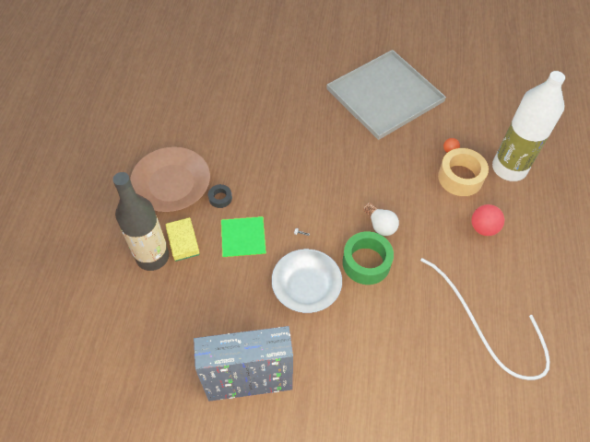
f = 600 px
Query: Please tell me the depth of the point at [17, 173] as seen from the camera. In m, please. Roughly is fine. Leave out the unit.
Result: 1.5
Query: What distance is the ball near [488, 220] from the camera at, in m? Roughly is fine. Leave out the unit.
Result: 1.3
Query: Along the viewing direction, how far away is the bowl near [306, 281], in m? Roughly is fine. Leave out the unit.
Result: 1.3
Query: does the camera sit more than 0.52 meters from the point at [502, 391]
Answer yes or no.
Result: yes
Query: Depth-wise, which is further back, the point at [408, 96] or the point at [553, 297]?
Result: point at [408, 96]
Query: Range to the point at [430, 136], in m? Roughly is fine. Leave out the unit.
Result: 1.6
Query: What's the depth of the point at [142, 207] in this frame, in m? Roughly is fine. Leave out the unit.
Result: 1.2
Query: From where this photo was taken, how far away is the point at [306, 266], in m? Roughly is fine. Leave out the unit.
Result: 1.4
